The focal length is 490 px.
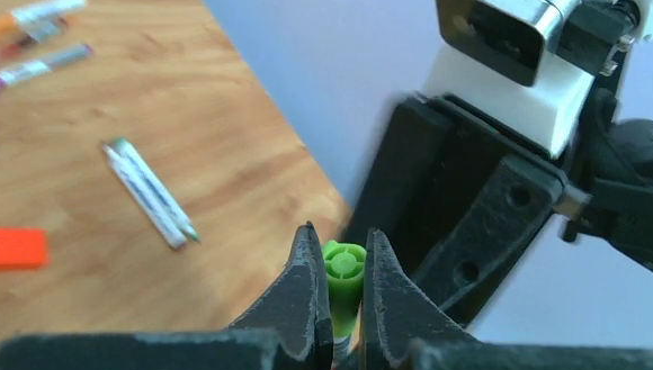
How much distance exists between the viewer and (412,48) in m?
0.618

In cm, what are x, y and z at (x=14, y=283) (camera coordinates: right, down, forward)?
(-19.7, 6.3, 31.7)

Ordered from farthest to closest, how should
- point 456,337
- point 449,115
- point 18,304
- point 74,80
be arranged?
1. point 74,80
2. point 18,304
3. point 449,115
4. point 456,337

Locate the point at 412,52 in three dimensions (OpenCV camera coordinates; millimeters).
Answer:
(111, -171, 619)

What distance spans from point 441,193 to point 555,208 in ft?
0.138

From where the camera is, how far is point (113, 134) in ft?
1.427

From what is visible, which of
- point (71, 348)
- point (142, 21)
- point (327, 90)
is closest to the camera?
point (71, 348)

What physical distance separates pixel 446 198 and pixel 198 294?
286 mm

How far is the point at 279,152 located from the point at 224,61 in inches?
5.37

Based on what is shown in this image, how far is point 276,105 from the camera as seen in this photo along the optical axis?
66.3 cm

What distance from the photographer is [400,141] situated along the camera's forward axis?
0.182 meters

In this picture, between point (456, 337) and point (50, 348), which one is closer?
point (50, 348)

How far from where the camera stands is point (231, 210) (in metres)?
0.496

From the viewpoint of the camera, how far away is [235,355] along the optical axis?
0.034 m

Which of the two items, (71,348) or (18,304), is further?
(18,304)

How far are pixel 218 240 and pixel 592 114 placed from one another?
33.9 centimetres

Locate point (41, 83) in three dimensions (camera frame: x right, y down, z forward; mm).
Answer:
(-232, -83, 407)

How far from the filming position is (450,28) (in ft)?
0.557

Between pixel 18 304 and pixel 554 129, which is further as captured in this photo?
pixel 18 304

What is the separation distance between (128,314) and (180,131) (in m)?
0.203

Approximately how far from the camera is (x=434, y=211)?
0.193m

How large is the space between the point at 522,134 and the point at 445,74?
0.038 metres

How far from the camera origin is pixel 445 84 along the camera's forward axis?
0.621 ft
